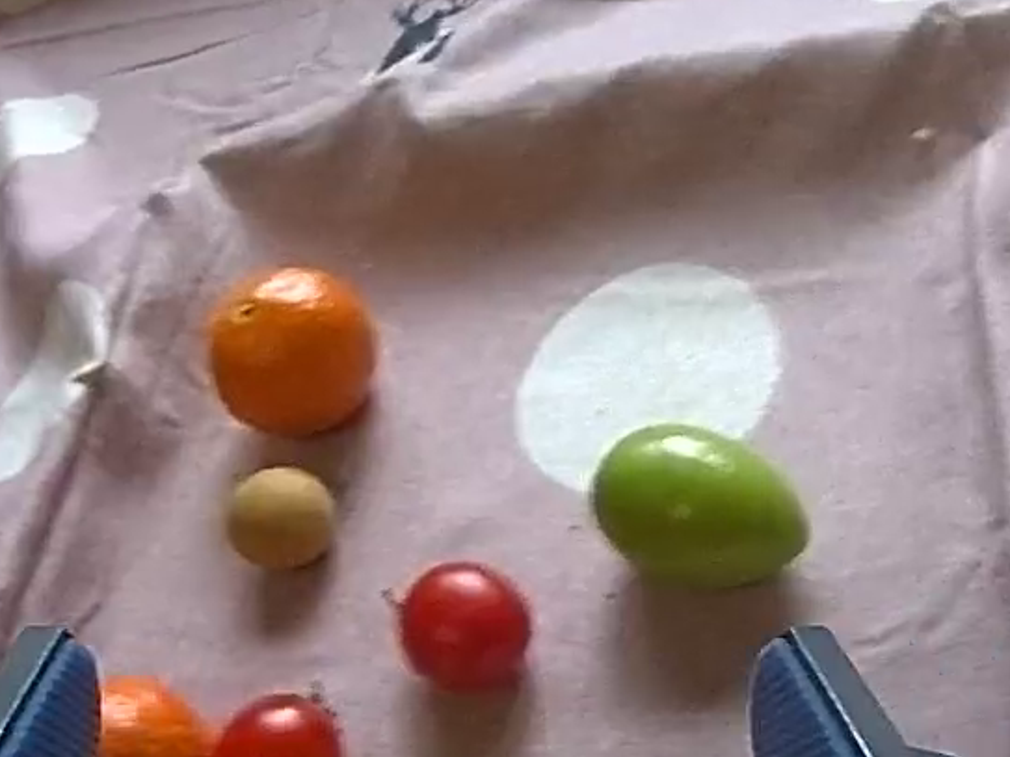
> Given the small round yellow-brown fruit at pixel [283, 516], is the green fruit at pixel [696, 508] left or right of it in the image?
right
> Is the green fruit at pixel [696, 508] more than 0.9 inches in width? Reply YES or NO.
YES
